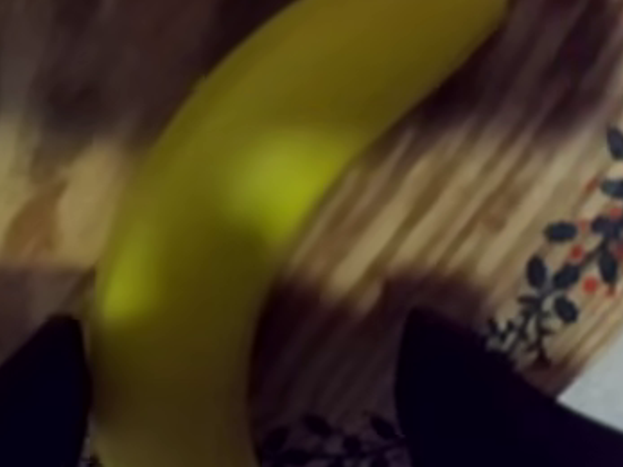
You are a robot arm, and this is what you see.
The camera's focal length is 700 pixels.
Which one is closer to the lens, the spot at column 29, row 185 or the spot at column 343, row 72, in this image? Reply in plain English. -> Closer: the spot at column 343, row 72
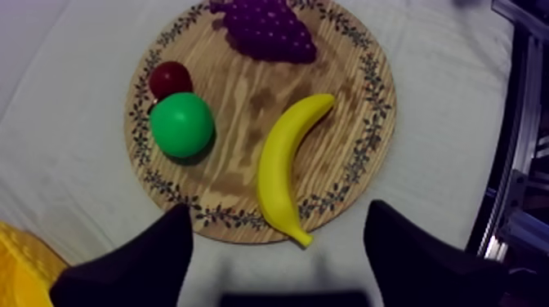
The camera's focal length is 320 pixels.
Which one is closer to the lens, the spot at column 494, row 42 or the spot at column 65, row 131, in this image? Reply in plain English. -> Closer: the spot at column 494, row 42
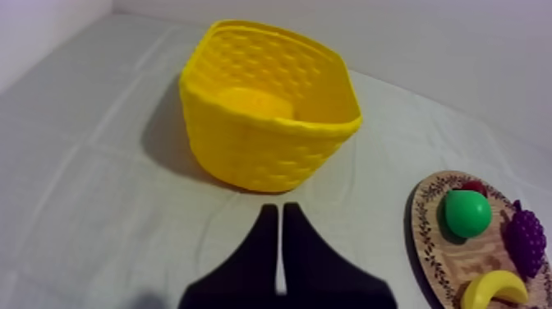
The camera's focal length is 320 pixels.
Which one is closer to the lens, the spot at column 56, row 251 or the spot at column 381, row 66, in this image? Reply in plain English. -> Closer: the spot at column 56, row 251
